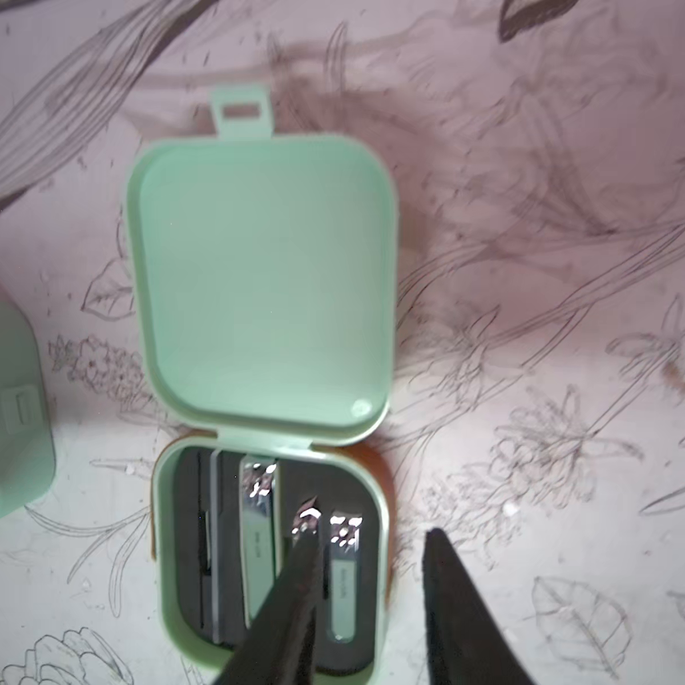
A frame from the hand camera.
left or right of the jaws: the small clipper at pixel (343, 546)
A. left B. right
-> A
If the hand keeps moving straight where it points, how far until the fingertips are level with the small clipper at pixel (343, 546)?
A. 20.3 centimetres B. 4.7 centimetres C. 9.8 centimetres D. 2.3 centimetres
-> B
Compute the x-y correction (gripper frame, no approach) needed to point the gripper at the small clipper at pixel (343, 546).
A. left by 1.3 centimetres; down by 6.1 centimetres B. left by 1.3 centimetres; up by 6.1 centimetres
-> A
